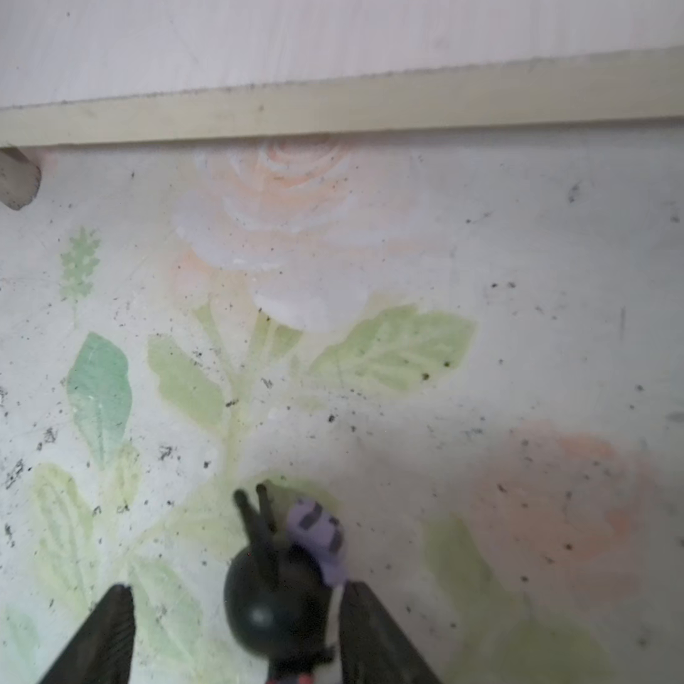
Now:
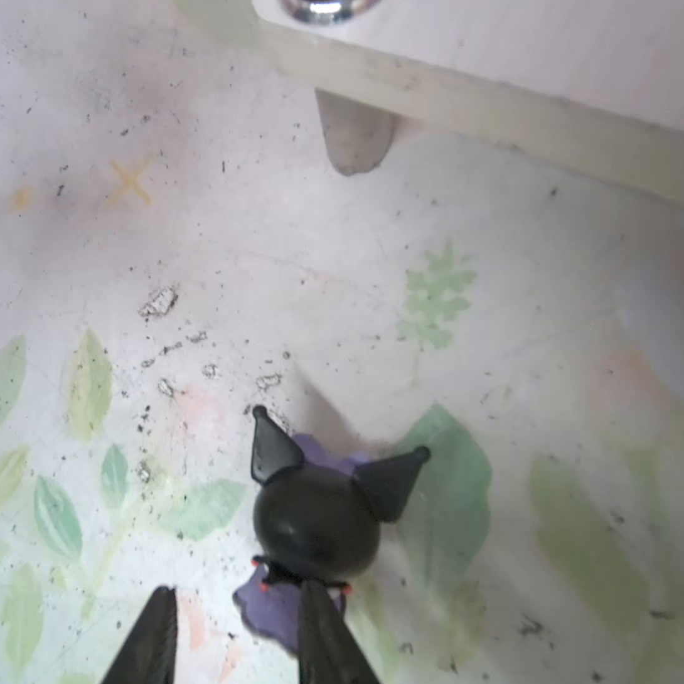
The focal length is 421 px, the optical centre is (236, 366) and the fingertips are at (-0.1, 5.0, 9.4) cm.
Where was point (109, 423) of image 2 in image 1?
out of view
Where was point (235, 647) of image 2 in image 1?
out of view
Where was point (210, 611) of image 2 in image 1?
out of view
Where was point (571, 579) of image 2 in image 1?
[182, 407]
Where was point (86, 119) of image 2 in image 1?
out of view
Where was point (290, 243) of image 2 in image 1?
out of view
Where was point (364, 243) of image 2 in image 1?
[34, 248]
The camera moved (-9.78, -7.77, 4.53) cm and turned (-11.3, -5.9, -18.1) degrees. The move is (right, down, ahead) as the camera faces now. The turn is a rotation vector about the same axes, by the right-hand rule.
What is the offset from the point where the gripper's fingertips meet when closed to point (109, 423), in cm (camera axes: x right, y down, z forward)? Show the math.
Match in image 1: out of view, so can't triangulate
Depth ≈ 17.6 cm
Right of the camera ≈ -5.3 cm
Down from the camera ≈ 2.2 cm
From the fingertips = (right, down, depth) - fingertips = (-5.3, 2.2, 17.6) - (-0.1, 5.0, 9.4) = (-5.2, -2.8, 8.2) cm
Would the fingertips close on that exact spot? no
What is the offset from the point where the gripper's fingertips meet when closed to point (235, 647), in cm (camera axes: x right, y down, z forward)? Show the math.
Match in image 1: out of view, so can't triangulate
Depth ≈ 14.5 cm
Right of the camera ≈ 0.0 cm
Down from the camera ≈ 9.0 cm
From the fingertips = (right, down, depth) - fingertips = (0.0, 9.0, 14.5) - (-0.1, 5.0, 9.4) = (0.1, 4.0, 5.1) cm
Would the fingertips close on that exact spot? no
